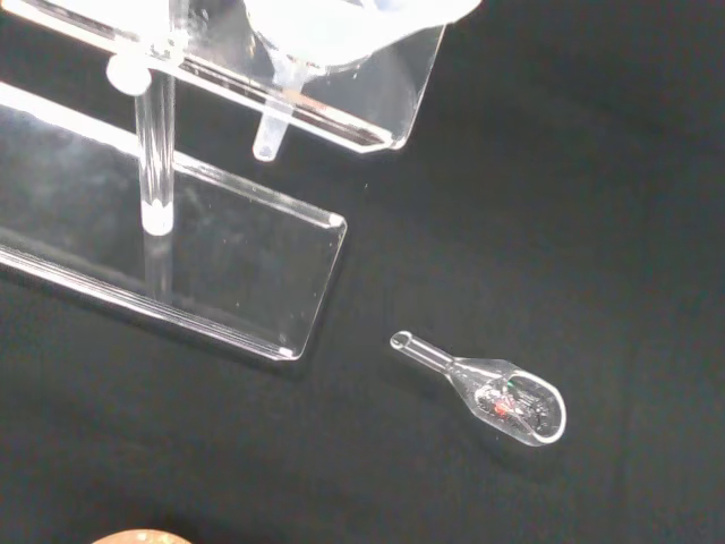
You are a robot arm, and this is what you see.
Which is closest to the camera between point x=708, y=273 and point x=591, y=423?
point x=591, y=423
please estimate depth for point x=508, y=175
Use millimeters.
~473 mm
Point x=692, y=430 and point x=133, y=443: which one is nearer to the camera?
point x=133, y=443
